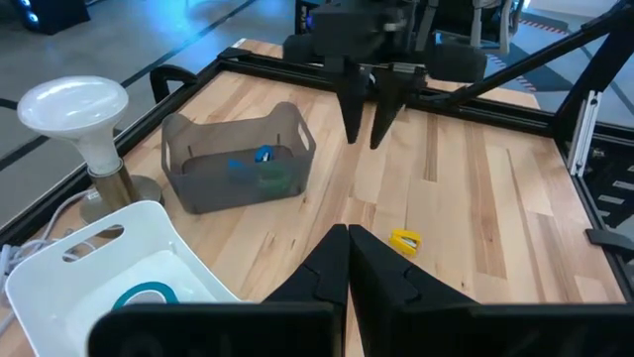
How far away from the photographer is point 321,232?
1.423 feet

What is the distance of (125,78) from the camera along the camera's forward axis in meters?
2.358

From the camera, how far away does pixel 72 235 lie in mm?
306

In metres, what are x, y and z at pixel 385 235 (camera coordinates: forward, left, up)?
(0.438, -0.091, -0.073)

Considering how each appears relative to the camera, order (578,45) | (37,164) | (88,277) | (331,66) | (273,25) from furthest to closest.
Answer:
(273,25) → (37,164) → (578,45) → (88,277) → (331,66)

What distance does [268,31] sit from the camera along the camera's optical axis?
3.183 metres

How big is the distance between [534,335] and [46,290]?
0.396 m

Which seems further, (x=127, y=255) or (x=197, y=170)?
(x=197, y=170)

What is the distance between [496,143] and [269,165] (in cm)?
46.1

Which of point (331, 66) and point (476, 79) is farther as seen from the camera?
point (331, 66)

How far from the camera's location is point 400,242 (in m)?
0.417

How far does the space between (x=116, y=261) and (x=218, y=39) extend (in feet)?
10.015

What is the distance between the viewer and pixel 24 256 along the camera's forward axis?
1.093ft

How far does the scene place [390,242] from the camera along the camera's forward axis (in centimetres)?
42.7

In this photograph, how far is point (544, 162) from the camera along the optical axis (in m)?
0.589

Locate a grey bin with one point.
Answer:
(238, 160)

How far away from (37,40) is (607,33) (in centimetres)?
369.6

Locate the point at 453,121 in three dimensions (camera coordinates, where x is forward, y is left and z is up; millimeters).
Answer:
(663, -278, 125)
